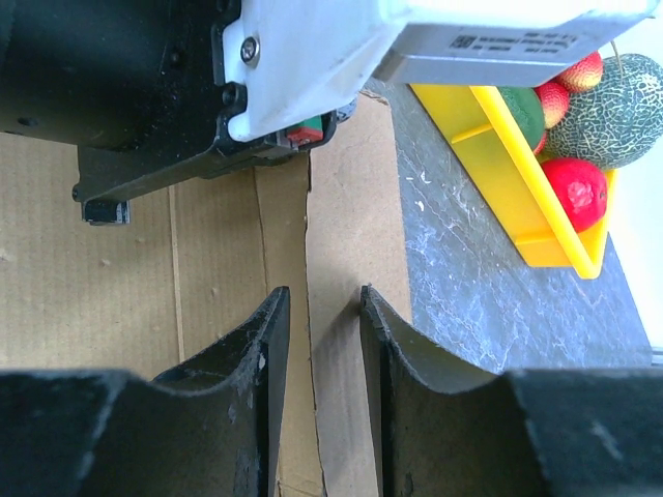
which is closer to the gripper fingertips, the yellow tray at (472, 116) or the cardboard at (137, 295)?
cardboard
Would getting the melon at (611, 126) to the cardboard at (137, 295) involve moving it closer to the camera or farther from the camera?
closer
Answer left or right: which side of the hand is the melon at (611, 126) on in the photo?
right
If the melon at (611, 126) were slid to the cardboard at (137, 295), which way would it move in the image, down or up?
down
